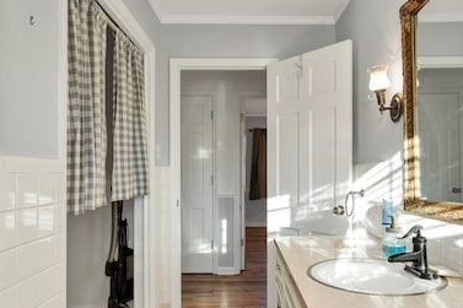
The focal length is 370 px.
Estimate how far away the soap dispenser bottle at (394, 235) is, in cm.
151.5
